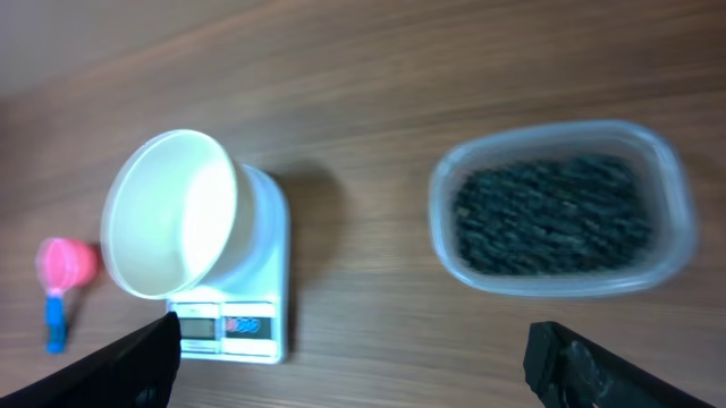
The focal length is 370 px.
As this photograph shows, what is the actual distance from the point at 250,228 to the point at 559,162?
28.0cm

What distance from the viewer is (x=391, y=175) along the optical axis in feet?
1.27

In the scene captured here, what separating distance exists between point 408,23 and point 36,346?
27.14 inches

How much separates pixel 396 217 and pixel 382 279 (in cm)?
6.4

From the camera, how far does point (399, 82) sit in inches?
16.19

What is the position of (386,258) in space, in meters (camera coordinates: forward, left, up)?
(0.369, -0.027, -0.056)

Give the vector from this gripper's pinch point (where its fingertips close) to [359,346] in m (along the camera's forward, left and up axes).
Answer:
(0.265, 0.000, -0.105)

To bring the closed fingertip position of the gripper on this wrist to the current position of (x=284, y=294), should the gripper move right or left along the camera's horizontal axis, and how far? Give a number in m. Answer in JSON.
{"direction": "left", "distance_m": 0.078}

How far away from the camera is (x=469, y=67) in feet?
1.26

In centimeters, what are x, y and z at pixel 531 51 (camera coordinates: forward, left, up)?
(36.3, -17.1, 15.1)

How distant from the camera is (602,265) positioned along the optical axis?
253 millimetres

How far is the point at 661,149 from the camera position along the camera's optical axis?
24.0 centimetres

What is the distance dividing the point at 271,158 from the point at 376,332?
24.1 cm

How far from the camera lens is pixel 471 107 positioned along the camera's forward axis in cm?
37.3

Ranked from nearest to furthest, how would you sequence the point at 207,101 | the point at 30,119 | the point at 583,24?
the point at 583,24 < the point at 207,101 < the point at 30,119

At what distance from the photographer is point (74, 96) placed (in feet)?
2.15

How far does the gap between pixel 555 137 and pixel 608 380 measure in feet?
0.78

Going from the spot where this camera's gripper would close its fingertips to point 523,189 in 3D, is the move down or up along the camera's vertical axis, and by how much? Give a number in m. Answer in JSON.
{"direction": "up", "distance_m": 0.045}

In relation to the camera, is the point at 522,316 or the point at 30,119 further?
the point at 30,119

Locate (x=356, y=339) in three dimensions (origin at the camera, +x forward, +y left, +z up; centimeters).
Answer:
(36.2, 0.2, -13.4)

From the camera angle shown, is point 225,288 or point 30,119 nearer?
point 225,288

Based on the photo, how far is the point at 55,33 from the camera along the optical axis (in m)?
0.58

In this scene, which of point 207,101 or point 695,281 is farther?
point 207,101

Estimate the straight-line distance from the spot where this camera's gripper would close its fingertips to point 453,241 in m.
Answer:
0.21

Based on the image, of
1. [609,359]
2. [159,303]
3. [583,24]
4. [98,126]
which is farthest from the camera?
[98,126]

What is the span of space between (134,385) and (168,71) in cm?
60.6

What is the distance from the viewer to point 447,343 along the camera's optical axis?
33.0 centimetres
